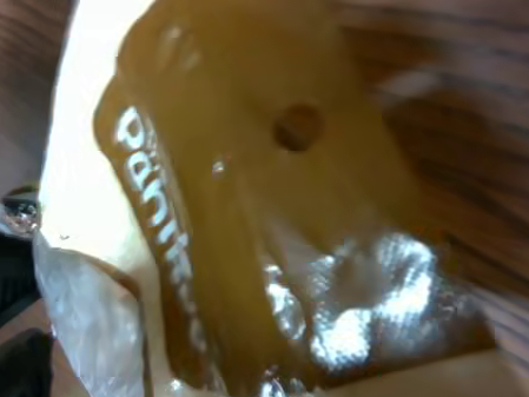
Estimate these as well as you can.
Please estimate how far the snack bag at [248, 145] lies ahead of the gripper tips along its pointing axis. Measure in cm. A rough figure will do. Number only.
4
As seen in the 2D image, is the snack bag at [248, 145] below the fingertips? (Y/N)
N
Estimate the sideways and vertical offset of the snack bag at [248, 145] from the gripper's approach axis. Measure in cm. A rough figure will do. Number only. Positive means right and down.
1, -4
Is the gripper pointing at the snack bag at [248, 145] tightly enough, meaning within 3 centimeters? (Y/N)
N
